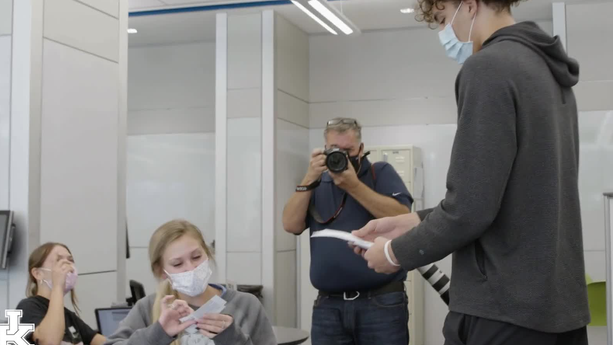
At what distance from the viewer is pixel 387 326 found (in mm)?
3119

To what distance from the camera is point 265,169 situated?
23.8 feet

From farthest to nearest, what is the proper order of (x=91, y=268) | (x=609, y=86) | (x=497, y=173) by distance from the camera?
(x=609, y=86) → (x=91, y=268) → (x=497, y=173)

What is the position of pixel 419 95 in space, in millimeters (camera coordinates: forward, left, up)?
(7909, -1173, 800)

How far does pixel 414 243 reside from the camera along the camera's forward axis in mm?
1457

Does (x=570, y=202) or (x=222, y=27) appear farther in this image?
(x=222, y=27)

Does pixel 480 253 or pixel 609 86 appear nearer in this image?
pixel 480 253

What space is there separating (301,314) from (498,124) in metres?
6.50

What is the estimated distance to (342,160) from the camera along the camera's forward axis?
3.30 m

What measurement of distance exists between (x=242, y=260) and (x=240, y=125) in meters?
1.30

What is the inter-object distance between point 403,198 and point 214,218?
4.52m

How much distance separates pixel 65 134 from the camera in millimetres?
4191

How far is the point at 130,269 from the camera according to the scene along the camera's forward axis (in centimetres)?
829

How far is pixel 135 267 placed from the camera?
8.26 meters

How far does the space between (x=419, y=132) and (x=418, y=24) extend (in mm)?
1114

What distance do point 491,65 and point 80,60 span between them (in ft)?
11.1

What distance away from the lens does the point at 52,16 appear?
13.5 ft

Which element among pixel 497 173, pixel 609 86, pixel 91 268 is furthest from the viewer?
pixel 609 86

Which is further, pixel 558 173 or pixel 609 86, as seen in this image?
pixel 609 86

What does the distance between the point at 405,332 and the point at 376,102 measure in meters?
5.07

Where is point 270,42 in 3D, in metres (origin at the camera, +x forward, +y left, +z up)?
(7.29, 0.35, 1.25)

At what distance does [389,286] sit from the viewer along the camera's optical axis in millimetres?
3211

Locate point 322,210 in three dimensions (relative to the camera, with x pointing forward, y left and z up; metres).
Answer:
(3.44, -0.07, -0.17)
